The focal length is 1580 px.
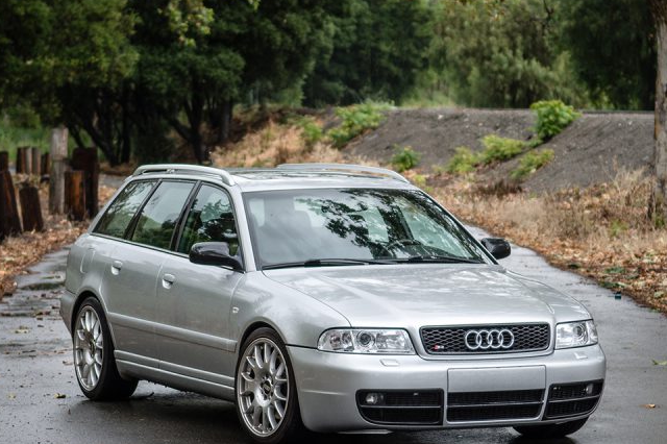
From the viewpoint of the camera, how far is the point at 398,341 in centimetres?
871

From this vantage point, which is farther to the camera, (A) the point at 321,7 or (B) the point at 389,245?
(A) the point at 321,7

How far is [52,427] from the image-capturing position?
33.3ft

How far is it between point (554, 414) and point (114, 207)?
14.1 ft

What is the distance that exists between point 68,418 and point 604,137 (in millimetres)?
33105

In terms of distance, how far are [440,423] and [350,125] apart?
51253 mm

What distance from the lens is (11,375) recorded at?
40.9 ft

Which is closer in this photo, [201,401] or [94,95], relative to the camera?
[201,401]

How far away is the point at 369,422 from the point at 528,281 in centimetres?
160

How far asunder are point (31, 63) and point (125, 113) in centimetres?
2216

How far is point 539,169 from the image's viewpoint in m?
41.9

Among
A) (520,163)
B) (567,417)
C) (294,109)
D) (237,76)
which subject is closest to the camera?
(567,417)

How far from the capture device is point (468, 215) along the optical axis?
3204 centimetres

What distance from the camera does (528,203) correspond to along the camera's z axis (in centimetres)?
3005

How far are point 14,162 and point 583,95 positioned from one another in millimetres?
24768

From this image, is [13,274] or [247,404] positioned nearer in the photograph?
[247,404]

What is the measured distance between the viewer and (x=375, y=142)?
57.0m

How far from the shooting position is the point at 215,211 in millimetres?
10446

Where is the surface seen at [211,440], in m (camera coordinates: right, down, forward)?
(-0.74, 1.32, 9.62)

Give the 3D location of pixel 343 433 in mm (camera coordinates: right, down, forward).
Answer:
(60, 1270, 9516)

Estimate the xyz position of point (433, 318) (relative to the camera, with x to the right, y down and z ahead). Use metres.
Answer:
(0.55, 0.53, 8.75)

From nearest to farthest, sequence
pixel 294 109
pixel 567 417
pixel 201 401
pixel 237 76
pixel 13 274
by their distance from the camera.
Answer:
pixel 567 417, pixel 201 401, pixel 13 274, pixel 237 76, pixel 294 109

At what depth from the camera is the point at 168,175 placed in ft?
37.4
